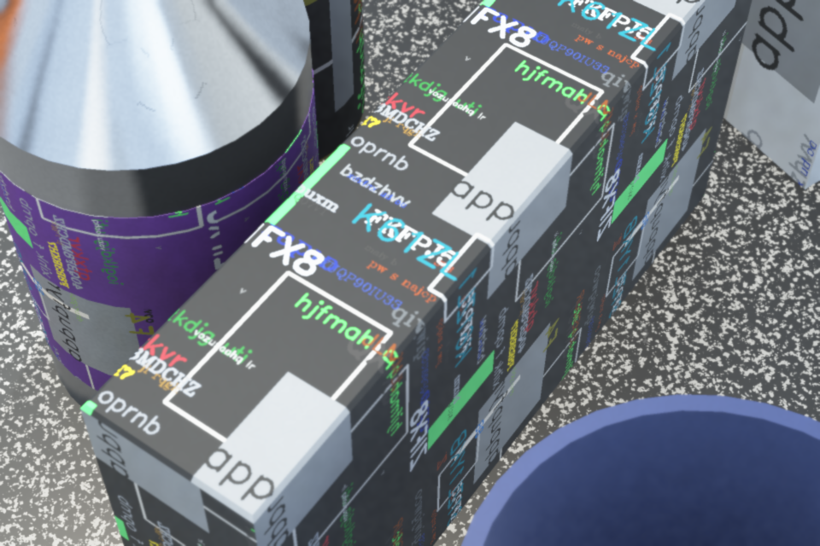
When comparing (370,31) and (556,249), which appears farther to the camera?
(370,31)

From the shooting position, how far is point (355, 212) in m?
0.270

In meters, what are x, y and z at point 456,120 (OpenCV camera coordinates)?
(0.009, -0.028, 0.284)

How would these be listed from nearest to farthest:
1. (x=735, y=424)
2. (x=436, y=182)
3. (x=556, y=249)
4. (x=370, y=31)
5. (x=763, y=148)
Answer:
(x=735, y=424)
(x=436, y=182)
(x=556, y=249)
(x=763, y=148)
(x=370, y=31)

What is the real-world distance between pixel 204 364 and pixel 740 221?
0.181 meters

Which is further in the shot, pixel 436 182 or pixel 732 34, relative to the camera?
pixel 732 34

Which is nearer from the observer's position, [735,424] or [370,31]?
[735,424]

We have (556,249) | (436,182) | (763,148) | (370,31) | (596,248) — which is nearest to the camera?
(436,182)

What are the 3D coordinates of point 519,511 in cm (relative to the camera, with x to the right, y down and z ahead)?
(1.7, 3.7, 23.6)

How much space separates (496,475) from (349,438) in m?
0.095

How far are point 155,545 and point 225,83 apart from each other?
84 mm

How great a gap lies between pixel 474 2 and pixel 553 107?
0.155 m

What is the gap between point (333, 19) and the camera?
358mm

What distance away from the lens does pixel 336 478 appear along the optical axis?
256 millimetres

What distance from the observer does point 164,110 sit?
269 millimetres

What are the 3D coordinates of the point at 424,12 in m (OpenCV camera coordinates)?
(0.004, -0.074, 0.431)

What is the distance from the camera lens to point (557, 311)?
32.4 centimetres

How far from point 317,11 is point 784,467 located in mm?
163

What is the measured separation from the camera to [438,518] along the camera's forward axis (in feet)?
1.058

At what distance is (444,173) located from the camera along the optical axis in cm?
27.6

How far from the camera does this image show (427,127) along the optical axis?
28.3 centimetres

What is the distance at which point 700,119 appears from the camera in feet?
1.143

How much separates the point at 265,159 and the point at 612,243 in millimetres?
88
